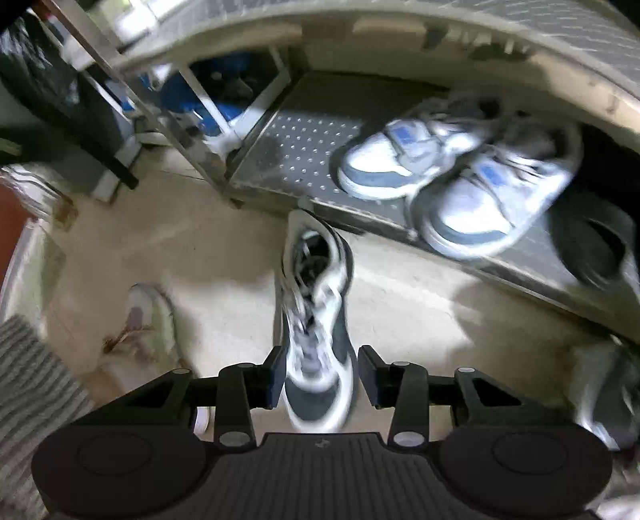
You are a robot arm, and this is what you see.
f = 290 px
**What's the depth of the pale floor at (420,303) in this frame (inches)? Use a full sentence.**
The pale floor at (420,303) is at a depth of 14.1 inches.

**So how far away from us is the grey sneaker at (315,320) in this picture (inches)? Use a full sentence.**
From the lens, the grey sneaker at (315,320) is about 11.7 inches away.

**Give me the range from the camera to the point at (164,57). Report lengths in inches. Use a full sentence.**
The depth of the point at (164,57) is 6.1 inches.

